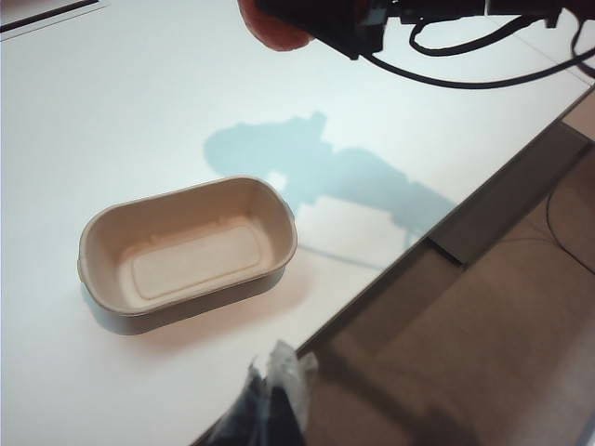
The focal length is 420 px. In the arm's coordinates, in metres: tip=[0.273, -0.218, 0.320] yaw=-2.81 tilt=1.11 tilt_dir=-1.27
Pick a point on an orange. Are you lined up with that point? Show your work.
Orange: at (274, 27)
Where the gripper would land, going straight down: below the picture
Error right in the picture ~ -0.012 m
Error up in the picture ~ 0.281 m
Picture right, in the arm's axes = (cos(yaw), sin(yaw)) = (cos(-2.81), sin(-2.81)) = (-0.946, -0.326)
Picture up, in the arm's axes = (-sin(yaw), cos(yaw)) = (0.326, -0.946)
Move = error right * picture right + error up * picture up = -0.012 * (-0.946, -0.326) + 0.281 * (0.326, -0.946) = (0.103, -0.262) m
Goal = tip + move = (0.273, -0.218) + (0.103, -0.262) = (0.376, -0.480) m
Length of the move = sqrt(0.103**2 + (-0.262)**2) = 0.282 m
Lined up (within 0.02 m)? 0.282 >= 0.02, so no
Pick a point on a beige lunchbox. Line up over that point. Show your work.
Beige lunchbox: at (93, 237)
Where the gripper would land, going straight down: below the picture
Error right in the picture ~ -0.164 m
Error up in the picture ~ 0.180 m
Picture right, in the arm's axes = (cos(yaw), sin(yaw)) = (cos(-2.81), sin(-2.81)) = (-0.946, -0.326)
Picture up, in the arm's axes = (-sin(yaw), cos(yaw)) = (0.326, -0.946)
Move = error right * picture right + error up * picture up = -0.164 * (-0.946, -0.326) + 0.180 * (0.326, -0.946) = (0.214, -0.117) m
Goal = tip + move = (0.273, -0.218) + (0.214, -0.117) = (0.487, -0.335) m
Length of the move = sqrt(0.214**2 + (-0.117)**2) = 0.244 m
Already lined up (within 0.02 m)? 0.244 >= 0.02, so no
